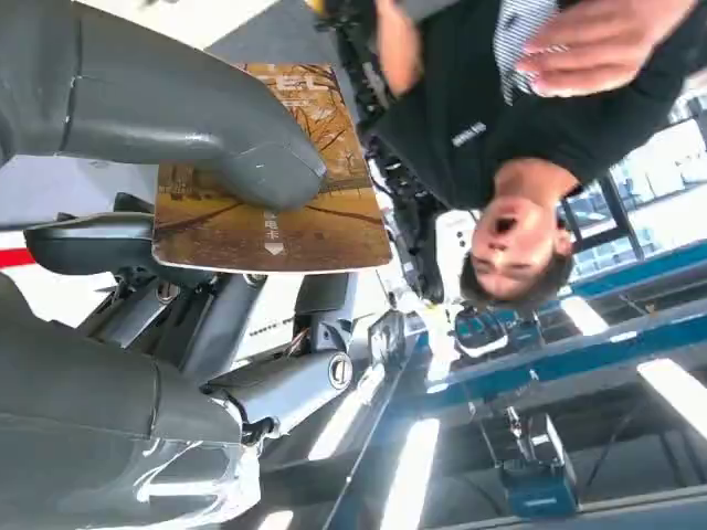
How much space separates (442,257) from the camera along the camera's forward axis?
79.85 inches

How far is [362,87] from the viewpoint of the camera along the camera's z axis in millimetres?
2207

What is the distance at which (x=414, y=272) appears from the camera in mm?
2051

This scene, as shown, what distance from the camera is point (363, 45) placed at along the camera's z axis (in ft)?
7.05

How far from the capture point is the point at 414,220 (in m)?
2.08

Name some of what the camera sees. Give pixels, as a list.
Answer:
- brown card (217,239)
